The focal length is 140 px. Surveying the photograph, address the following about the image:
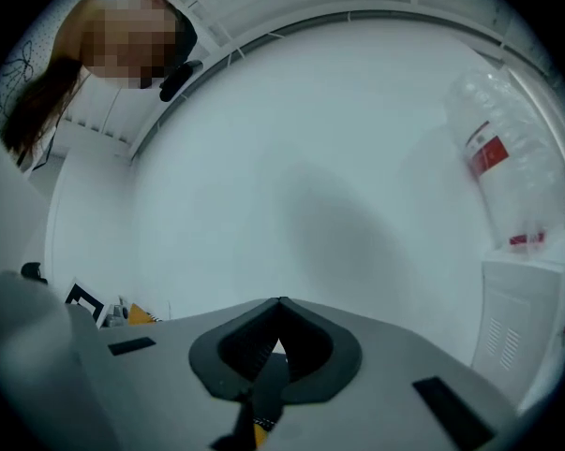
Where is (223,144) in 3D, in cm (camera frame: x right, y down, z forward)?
(-30.5, -42.4, 65.0)

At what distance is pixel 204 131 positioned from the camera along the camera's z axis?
2.468ft

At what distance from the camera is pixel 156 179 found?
952 mm

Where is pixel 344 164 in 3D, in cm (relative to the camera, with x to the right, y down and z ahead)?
(19.4, -19.4, 40.8)

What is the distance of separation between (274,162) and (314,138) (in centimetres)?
17.2

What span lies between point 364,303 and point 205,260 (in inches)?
24.76

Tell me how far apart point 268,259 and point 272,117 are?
24.02 inches

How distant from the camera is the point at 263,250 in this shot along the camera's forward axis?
1.560 ft

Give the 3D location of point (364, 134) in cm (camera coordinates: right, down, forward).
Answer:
(27.5, -30.6, 39.0)

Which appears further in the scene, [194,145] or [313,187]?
[194,145]

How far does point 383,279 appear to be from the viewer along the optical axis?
323 millimetres

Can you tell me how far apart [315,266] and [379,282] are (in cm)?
18.5

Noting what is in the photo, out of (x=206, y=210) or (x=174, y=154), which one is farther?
(x=174, y=154)

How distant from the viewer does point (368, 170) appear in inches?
14.83

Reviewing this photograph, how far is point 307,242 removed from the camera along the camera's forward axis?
1.383 ft

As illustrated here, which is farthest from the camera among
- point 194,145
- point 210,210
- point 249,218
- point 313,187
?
point 194,145

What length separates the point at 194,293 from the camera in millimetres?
589

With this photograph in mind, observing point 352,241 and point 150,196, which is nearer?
point 352,241

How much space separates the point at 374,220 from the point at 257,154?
493 mm

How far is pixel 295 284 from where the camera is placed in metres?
0.42

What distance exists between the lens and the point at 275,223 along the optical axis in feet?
1.55

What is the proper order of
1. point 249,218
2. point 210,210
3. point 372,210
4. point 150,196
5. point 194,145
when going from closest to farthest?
point 372,210, point 249,218, point 210,210, point 194,145, point 150,196

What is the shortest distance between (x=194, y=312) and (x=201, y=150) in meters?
0.91
